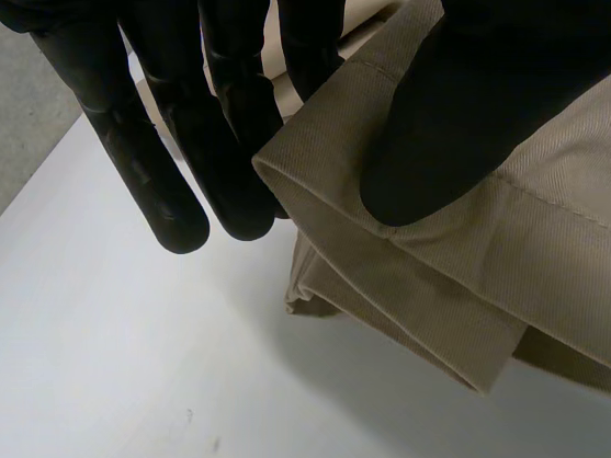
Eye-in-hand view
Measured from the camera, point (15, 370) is 31.9 cm away.
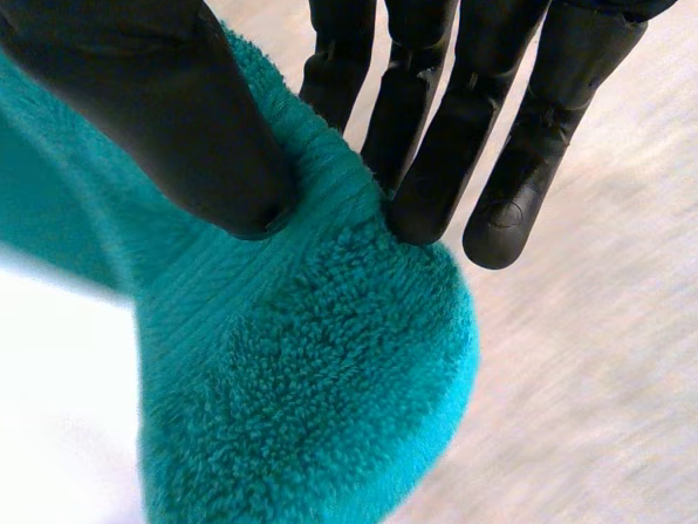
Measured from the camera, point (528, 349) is 55.0 cm away.
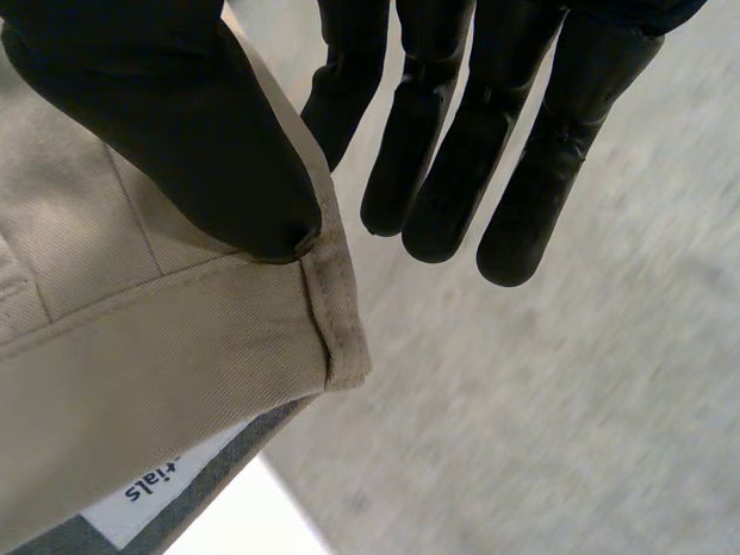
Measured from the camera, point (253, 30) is 82.2 cm away.
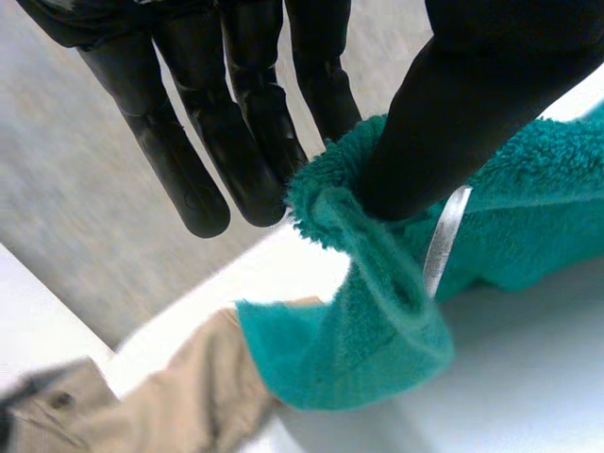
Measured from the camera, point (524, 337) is 27.8 cm away.
